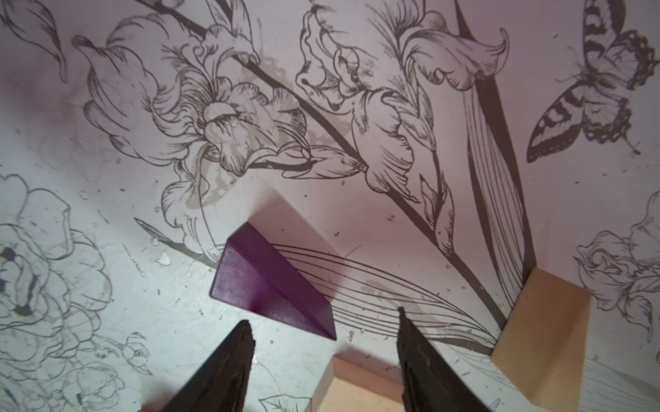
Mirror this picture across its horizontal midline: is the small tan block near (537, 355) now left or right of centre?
Right
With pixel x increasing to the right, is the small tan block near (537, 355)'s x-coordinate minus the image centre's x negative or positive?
Positive
